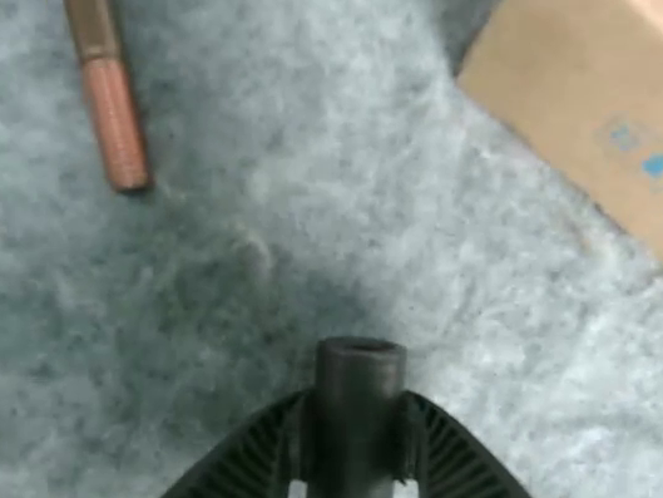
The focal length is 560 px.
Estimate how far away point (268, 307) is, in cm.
12.5
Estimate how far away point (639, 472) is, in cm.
13.6
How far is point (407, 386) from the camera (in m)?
0.129
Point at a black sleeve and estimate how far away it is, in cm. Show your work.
Pixel: (359, 370)
Opposite edges: (300, 430), (407, 430)
Size in pixels = 407 - 300 = 107 px
True size ≈ 2.1 cm
Distance from the camera = focal length × true size / size in pixels = 560 × 2.1 / 107 = 11.0 cm
